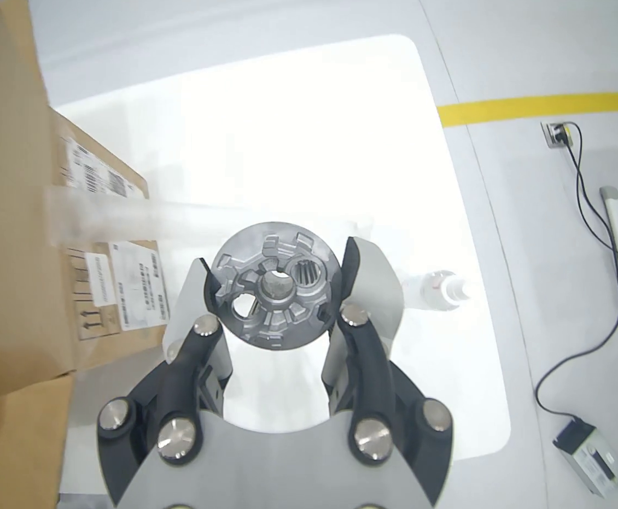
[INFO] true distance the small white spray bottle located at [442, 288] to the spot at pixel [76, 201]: 330 mm.
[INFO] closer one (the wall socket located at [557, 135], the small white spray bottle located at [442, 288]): The small white spray bottle.
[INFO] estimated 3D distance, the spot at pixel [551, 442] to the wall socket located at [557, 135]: 1144 mm.
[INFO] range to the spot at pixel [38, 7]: 1118 mm.
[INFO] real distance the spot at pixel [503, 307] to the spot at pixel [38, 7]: 2648 mm.
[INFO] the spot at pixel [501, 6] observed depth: 1192 mm.
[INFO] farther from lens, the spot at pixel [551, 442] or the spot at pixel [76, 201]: The spot at pixel [551, 442].
